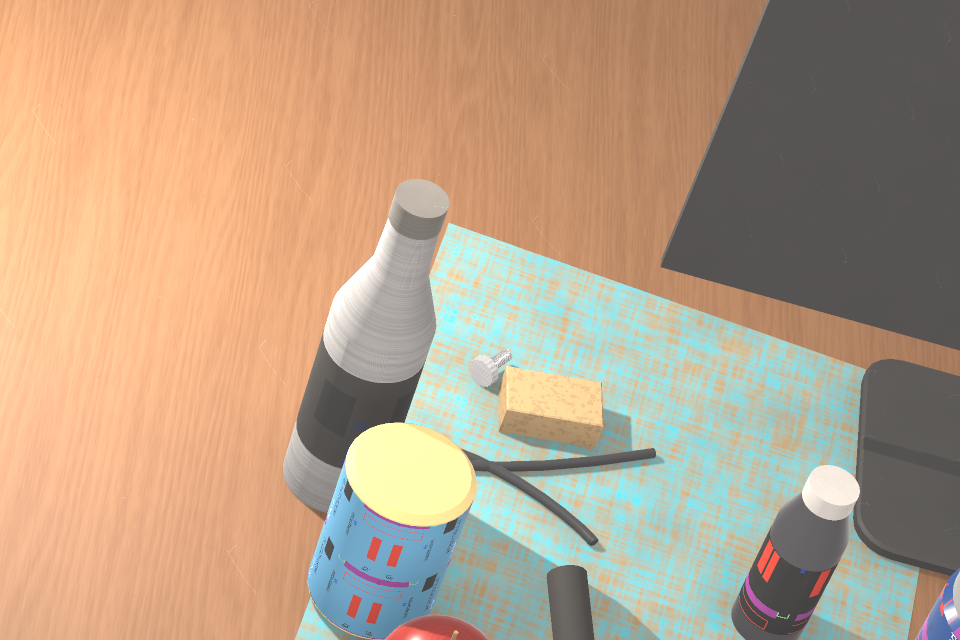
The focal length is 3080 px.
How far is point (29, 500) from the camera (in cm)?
174.8
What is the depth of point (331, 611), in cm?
172.9
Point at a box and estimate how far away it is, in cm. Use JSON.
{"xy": [550, 407], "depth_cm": 187.0}
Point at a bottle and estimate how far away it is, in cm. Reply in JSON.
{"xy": [797, 558], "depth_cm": 175.1}
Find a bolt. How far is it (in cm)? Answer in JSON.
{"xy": [488, 367], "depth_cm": 188.5}
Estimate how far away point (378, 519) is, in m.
1.666
